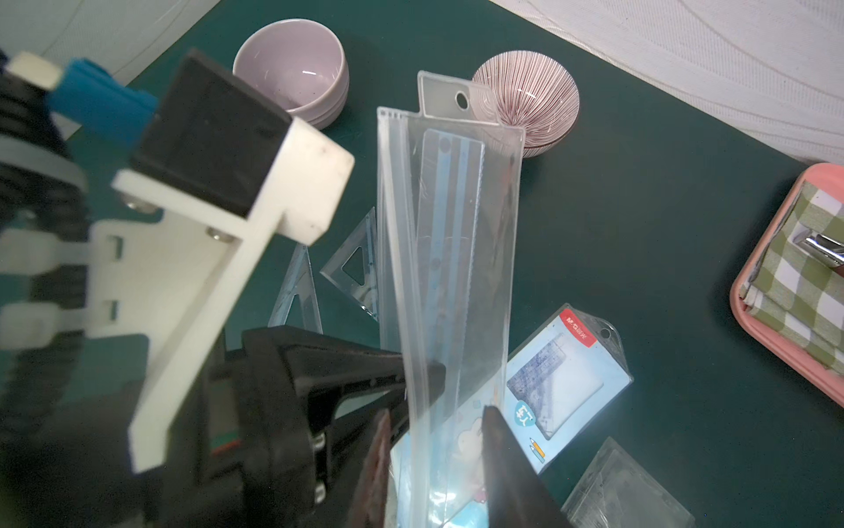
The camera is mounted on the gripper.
Operator: How much lateral travel brings the tool tip in line with the lilac bowl @ (291, 57)?
(A) left by 16.4 centimeters
(B) right by 16.4 centimeters
Robot: A
Operator: Advance the TCP 10 centimeters along its approach direction: would it remain short of the lilac bowl @ (291, 57)?
(A) No
(B) Yes
Robot: B
